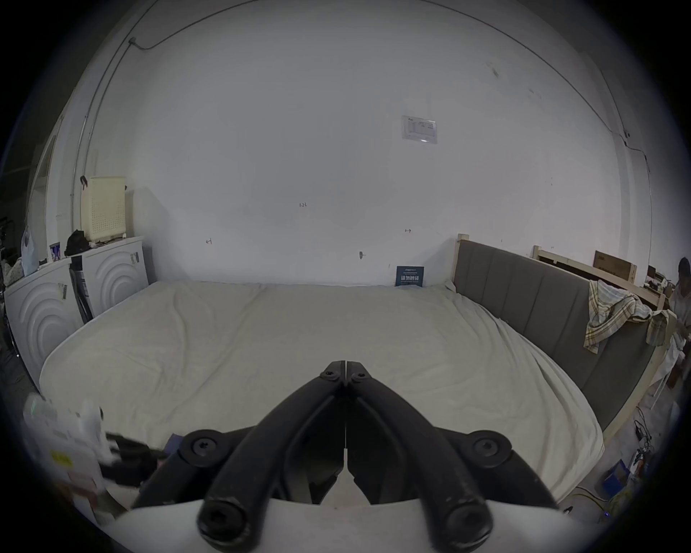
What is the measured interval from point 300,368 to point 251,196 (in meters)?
1.005

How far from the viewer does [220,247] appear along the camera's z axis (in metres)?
1.140

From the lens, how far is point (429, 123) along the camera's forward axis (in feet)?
3.133

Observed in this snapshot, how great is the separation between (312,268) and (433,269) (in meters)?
0.750

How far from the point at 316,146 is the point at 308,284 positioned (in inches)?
31.40

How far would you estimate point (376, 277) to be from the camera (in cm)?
122.1

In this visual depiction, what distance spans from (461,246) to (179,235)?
6.010ft

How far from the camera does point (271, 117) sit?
36.38 inches

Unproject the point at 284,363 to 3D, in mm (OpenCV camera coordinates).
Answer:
(-169, 240, 517)

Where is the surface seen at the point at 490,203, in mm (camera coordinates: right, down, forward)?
(976, -495, 1098)

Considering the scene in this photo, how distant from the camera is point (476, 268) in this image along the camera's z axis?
2.947 feet

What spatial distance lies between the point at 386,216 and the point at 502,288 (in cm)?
72.2

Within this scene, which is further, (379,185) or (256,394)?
(379,185)

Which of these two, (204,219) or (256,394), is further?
(204,219)

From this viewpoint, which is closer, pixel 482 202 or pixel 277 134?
pixel 277 134

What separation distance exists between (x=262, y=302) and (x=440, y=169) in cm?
123.5

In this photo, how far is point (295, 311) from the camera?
0.823 m

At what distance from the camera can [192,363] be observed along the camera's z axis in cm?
44.8

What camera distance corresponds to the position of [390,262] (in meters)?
1.198

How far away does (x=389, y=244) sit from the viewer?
1169 millimetres

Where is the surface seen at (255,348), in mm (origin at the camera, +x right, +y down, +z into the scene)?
(-277, 221, 566)

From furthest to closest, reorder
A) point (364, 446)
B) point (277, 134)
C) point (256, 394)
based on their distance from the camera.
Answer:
point (277, 134)
point (256, 394)
point (364, 446)

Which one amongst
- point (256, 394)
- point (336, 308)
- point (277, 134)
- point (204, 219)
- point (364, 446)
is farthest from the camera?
point (204, 219)
